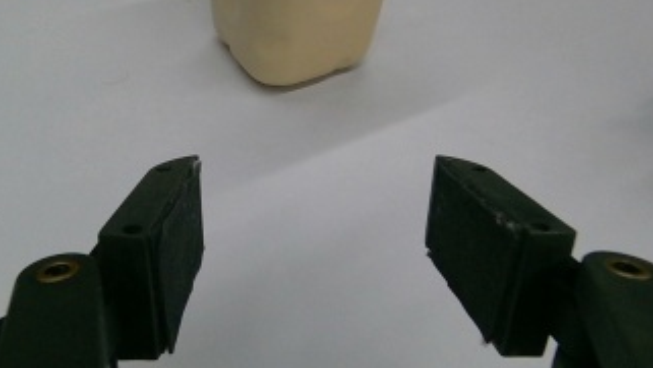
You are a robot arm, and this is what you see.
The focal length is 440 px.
farther from lens, the spot at pixel (436, 281) or the spot at pixel (80, 7): the spot at pixel (80, 7)
farther from lens, the spot at pixel (80, 45) or the cup at (302, 11): the spot at pixel (80, 45)
farther from lens, the spot at pixel (316, 155) or the spot at pixel (153, 3): the spot at pixel (153, 3)
farther from lens, the spot at pixel (336, 255) or the spot at pixel (304, 31): the spot at pixel (304, 31)
Distance (the spot at pixel (336, 255), the cup at (302, 11)): 0.121 meters
